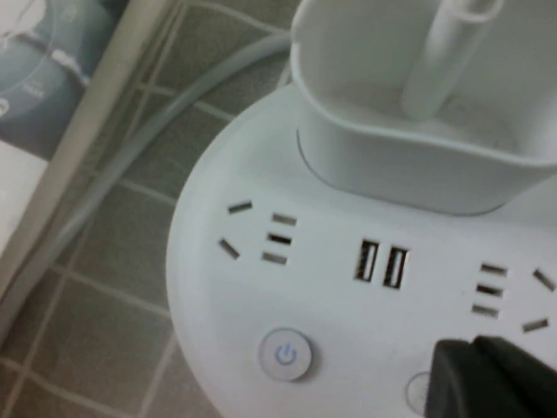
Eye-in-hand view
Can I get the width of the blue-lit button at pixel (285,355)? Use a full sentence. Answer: The width of the blue-lit button at pixel (285,355) is 0.6 in.
